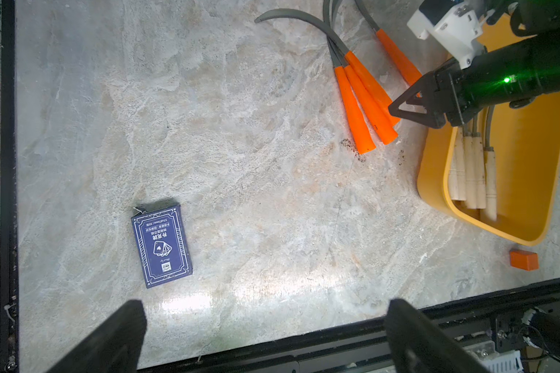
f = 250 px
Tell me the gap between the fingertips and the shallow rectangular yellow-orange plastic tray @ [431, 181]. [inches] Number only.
17

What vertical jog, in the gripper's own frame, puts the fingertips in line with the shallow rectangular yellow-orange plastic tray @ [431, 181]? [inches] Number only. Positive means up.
-5

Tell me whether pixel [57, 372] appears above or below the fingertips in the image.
below

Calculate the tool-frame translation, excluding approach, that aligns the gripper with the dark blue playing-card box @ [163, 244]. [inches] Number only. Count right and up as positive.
(-5, -6)

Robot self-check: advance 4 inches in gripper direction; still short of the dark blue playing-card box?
yes

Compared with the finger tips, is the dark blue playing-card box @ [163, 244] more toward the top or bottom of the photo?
top

